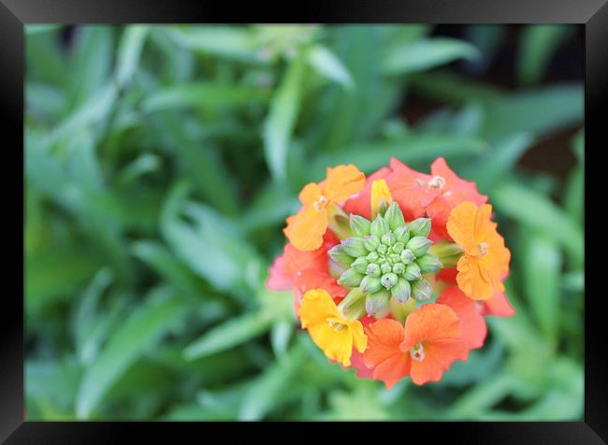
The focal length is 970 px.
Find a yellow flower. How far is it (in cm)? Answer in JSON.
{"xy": [321, 206], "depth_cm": 19.3}
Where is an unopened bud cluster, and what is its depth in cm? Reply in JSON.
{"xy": [386, 259], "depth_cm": 19.2}
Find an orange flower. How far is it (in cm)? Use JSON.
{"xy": [414, 345], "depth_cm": 18.7}
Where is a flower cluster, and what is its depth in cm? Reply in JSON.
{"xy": [394, 270], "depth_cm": 19.1}
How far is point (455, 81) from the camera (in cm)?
42.4
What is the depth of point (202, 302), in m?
0.342
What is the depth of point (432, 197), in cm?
19.3
